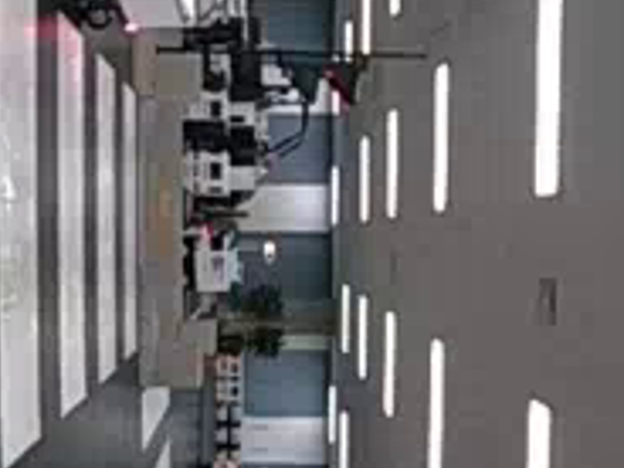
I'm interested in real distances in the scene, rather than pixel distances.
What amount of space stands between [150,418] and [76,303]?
3.130 m

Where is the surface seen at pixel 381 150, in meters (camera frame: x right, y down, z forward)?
(0.835, -1.034, 9.488)

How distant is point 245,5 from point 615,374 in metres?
7.941

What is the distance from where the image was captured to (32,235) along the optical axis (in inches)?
135.27

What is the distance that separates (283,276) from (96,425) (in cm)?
875.3

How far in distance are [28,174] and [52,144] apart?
1.441ft

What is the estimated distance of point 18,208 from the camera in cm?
325.6

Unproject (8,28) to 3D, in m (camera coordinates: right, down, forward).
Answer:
(-1.327, -0.899, 3.128)

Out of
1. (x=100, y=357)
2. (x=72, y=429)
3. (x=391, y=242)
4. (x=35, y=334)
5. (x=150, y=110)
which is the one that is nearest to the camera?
(x=35, y=334)

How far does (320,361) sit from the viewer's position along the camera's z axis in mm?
13363

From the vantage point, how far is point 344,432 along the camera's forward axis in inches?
468.56

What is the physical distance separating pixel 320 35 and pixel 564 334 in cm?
1027.1

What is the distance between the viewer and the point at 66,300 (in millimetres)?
4012

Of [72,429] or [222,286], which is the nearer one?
[72,429]

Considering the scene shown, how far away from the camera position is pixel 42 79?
364.2 centimetres

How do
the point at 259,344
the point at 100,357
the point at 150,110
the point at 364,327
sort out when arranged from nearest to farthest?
1. the point at 100,357
2. the point at 150,110
3. the point at 364,327
4. the point at 259,344

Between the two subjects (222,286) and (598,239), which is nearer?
(598,239)

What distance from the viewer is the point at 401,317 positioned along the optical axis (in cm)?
814.4

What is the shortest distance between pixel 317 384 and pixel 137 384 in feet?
24.034

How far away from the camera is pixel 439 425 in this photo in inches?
252.75

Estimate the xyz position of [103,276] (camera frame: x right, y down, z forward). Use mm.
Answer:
(-1462, 295, 5009)

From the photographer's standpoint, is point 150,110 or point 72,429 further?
point 150,110

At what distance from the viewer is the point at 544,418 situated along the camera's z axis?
415.7 cm
